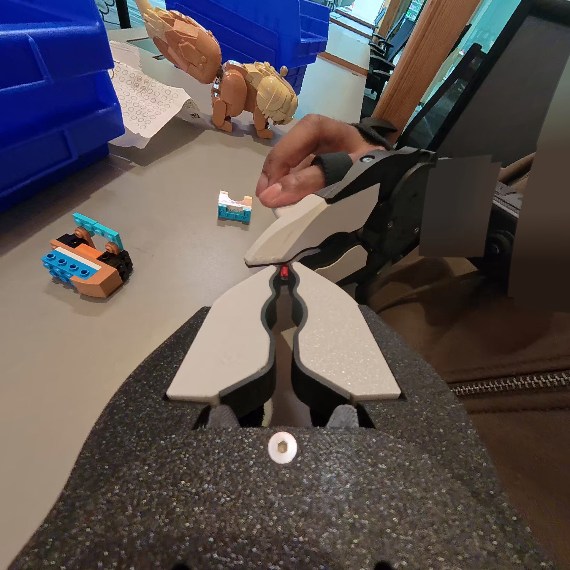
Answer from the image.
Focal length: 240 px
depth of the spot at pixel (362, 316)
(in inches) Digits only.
3.6
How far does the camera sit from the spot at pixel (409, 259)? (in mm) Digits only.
231
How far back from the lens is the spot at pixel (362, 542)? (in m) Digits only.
0.038
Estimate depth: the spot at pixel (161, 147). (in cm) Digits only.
28.6
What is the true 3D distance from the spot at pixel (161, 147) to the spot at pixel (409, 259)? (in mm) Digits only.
307
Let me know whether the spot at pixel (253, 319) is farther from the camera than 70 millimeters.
Yep.
